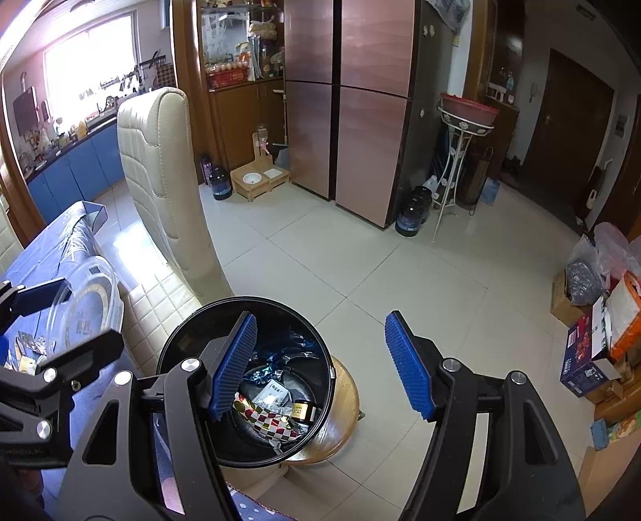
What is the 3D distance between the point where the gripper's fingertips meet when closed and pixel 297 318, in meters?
0.174

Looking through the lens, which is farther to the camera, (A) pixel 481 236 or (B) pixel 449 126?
(A) pixel 481 236

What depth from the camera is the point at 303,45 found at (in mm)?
999

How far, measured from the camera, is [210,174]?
1.664 meters

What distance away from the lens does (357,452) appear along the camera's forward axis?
26.05 inches

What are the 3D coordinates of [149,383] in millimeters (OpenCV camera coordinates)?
(-61, 45, 64)

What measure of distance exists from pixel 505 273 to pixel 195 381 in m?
1.660

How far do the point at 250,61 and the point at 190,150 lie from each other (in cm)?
164.0

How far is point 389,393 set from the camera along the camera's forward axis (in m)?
0.814

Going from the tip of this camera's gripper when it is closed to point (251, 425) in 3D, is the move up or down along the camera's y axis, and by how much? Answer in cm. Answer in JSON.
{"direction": "down", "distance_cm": 25.7}

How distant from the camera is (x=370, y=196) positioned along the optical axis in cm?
136.0

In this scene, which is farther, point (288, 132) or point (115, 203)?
point (115, 203)

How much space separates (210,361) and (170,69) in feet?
12.195

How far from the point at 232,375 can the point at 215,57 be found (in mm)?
2108

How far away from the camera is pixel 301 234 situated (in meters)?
1.427

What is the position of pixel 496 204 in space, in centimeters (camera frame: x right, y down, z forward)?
(156.9, -46.3, 175.7)

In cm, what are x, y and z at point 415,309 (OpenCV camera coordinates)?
(44.4, 24.3, 107.4)

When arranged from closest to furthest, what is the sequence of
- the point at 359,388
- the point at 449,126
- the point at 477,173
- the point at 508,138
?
the point at 359,388, the point at 449,126, the point at 477,173, the point at 508,138

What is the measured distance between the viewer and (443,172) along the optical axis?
144.4 centimetres

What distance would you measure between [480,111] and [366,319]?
1.143m

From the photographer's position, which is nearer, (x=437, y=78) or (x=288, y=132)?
(x=437, y=78)

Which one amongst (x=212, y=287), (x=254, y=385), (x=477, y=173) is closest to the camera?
(x=212, y=287)

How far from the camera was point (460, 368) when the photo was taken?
68mm

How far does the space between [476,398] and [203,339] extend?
1.105 ft

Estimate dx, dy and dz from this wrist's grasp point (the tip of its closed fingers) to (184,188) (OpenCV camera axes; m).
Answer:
(-0.163, -0.118, 0.128)

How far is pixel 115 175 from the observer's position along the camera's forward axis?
2.067m

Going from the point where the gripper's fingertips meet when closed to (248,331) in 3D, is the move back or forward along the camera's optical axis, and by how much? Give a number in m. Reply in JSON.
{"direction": "back", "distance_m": 0.026}
